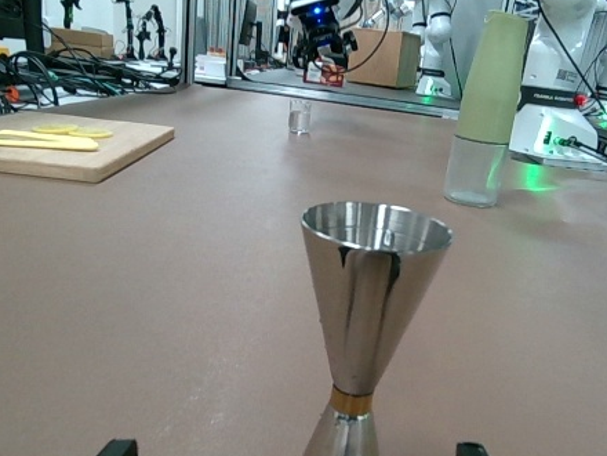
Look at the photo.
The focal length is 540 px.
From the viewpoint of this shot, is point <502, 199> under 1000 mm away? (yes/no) yes
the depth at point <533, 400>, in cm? Estimated at 28.2 cm.
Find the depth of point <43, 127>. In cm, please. Somewhere near 75.2 cm.
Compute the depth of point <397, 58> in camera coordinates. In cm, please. It's about 337.1 cm away.
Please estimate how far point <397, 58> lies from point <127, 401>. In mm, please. I'd say 3391 mm.
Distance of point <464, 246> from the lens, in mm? I'd estimate 524 mm.
